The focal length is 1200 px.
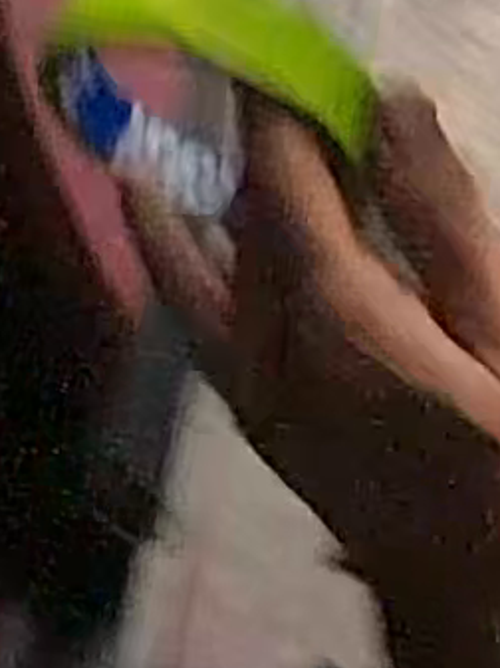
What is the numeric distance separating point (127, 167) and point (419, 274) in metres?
0.10

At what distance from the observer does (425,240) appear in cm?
27.0

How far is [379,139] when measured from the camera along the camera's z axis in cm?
27.1

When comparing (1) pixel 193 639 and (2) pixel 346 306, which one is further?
(1) pixel 193 639

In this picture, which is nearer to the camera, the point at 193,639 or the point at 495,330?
the point at 495,330

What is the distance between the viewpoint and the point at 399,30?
1.09 meters

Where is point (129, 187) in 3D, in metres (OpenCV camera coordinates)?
(-0.033, -0.041, 0.328)

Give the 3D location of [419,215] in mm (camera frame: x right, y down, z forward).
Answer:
(38, -27, 271)

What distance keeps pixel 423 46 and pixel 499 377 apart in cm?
90.2

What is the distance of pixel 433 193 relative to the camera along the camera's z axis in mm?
274

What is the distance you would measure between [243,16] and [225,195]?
0.08m

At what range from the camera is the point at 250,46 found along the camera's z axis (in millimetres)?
262

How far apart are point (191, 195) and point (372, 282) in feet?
0.28

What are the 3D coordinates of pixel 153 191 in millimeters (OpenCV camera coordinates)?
(-27, -40, 330)

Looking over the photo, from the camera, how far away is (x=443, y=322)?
266 mm

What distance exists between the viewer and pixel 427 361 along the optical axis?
26.4cm

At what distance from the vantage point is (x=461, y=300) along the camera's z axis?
0.884 ft

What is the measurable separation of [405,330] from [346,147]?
43 mm

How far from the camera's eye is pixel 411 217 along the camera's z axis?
0.27 metres
